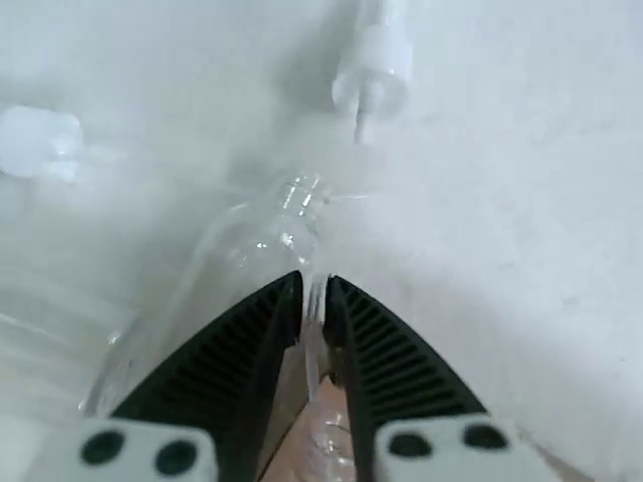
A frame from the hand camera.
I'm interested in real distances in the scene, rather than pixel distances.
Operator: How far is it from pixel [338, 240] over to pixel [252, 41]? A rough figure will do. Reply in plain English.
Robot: The distance is about 8 centimeters.
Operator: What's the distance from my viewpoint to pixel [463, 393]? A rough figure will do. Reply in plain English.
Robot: The depth is 9 centimeters.
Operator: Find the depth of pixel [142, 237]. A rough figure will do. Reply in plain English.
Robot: Depth: 16 centimeters.
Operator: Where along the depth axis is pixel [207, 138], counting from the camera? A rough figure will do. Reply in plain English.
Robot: 16 centimeters or so.
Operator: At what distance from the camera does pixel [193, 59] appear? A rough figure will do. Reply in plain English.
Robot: Looks like 16 centimeters.
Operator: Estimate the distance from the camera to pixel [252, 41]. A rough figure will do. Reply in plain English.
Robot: That's 16 centimeters.
